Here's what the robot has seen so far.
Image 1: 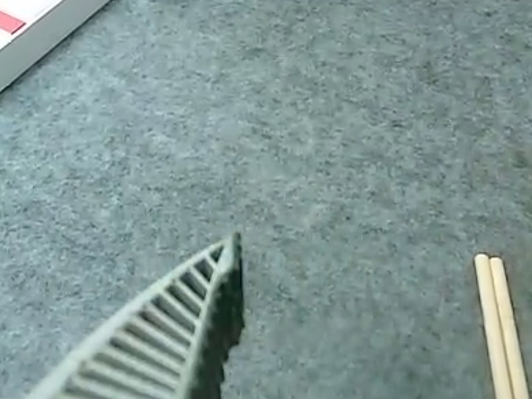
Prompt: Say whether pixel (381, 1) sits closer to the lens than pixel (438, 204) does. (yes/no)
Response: No.

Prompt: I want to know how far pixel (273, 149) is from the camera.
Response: 28.3 centimeters.

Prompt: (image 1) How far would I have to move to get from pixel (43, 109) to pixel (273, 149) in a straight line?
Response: 11.5 centimeters.

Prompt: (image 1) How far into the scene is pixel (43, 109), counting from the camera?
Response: 30.1 centimeters.

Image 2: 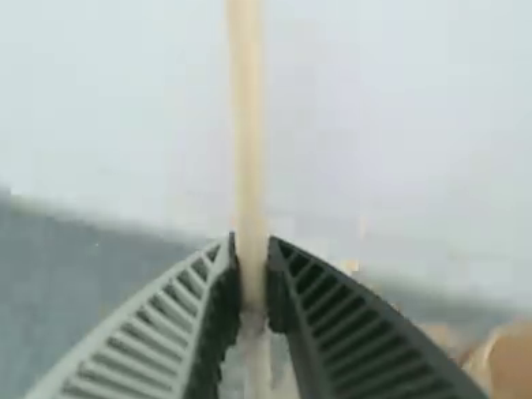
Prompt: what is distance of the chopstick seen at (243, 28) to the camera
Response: 34.7 centimeters.

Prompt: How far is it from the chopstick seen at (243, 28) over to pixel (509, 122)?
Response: 18.8 centimeters.

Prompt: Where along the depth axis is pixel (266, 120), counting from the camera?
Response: 40.1 centimeters.

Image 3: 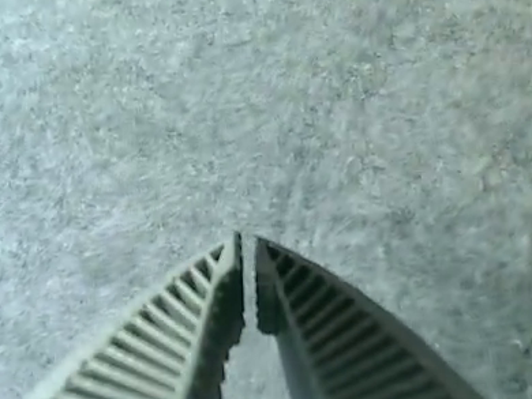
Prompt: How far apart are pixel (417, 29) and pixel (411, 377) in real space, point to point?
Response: 18.8 centimeters.

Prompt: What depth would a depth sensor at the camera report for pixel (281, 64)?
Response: 25.2 centimeters.

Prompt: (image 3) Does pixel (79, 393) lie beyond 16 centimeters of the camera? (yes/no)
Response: No.

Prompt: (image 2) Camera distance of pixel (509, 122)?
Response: 40.0 centimeters.

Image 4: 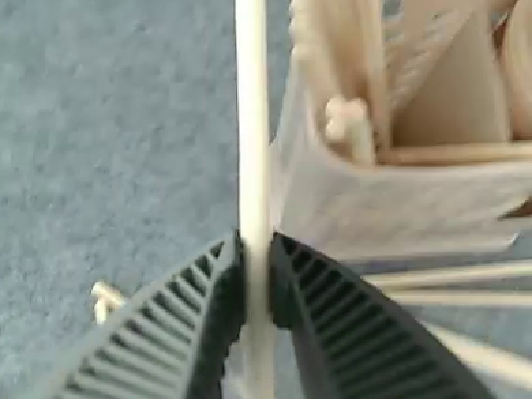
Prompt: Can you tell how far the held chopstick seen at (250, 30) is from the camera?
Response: 11.1 centimeters.

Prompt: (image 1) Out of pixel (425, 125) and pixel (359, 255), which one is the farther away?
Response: Pixel (425, 125).

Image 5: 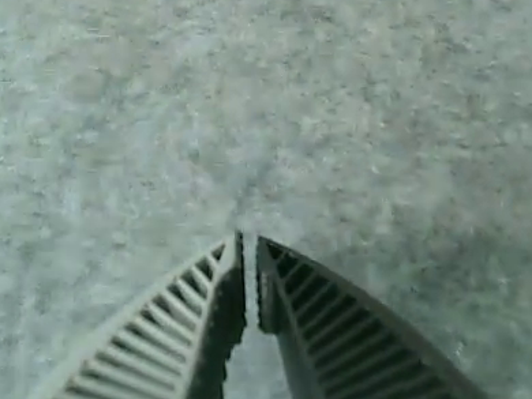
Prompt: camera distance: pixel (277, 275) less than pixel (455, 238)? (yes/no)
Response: Yes.

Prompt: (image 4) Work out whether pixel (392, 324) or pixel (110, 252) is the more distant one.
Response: Pixel (110, 252).

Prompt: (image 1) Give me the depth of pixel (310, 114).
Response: 29.5 centimeters.

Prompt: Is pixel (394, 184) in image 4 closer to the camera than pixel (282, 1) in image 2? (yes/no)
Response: Yes.

